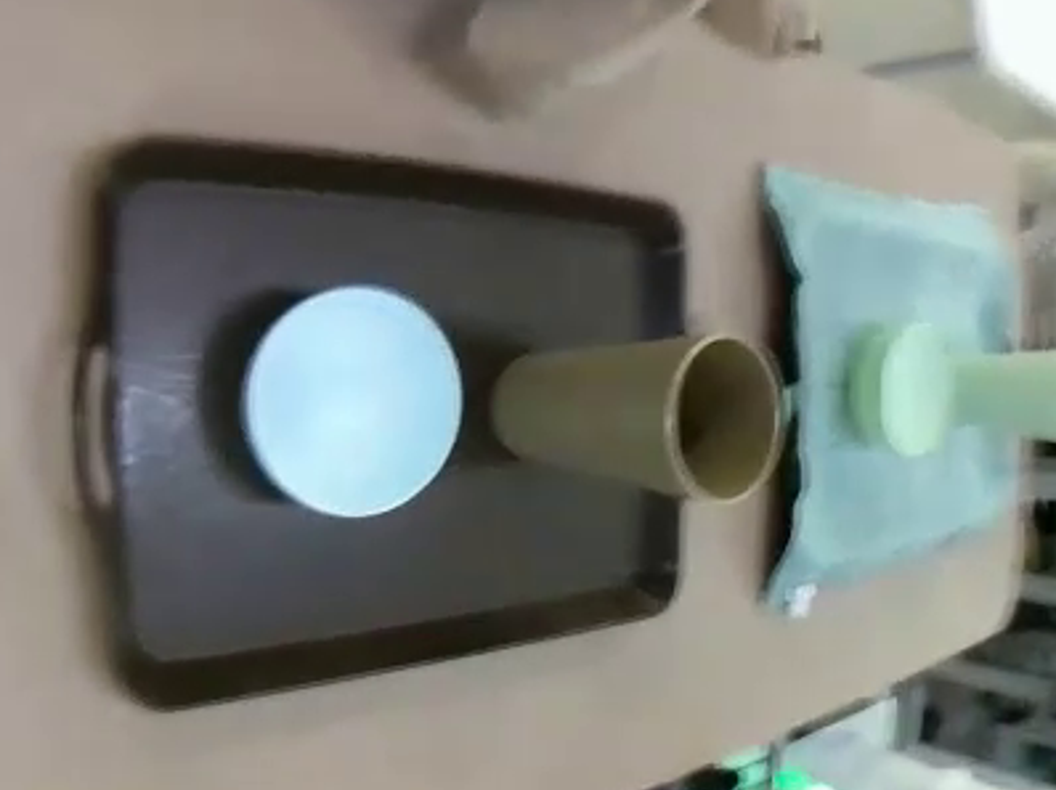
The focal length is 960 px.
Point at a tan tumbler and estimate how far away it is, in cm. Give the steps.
Pixel: (723, 398)
Opposite edges: (494, 417), (781, 417)
Apparent size = 781 - 494 = 287 px
True size ≈ 16.8 cm
Depth = focal length × true size / apparent size = 960 × 16.8 / 287 = 56.2 cm
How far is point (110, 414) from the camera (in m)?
0.447
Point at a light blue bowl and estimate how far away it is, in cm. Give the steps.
Pixel: (351, 391)
Opposite edges: (351, 287), (351, 515)
Apparent size = 515 - 287 = 228 px
True size ≈ 11.4 cm
Depth = focal length × true size / apparent size = 960 × 11.4 / 228 = 48.0 cm
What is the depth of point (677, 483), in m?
0.461
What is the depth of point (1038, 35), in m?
1.076
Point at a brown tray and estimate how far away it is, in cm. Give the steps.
Pixel: (245, 592)
Opposite edges: (373, 671), (384, 159)
Apparent size = √((384 - 373)² + (671 - 159)²) = 512 px
True size ≈ 28.5 cm
Depth = focal length × true size / apparent size = 960 × 28.5 / 512 = 53.4 cm
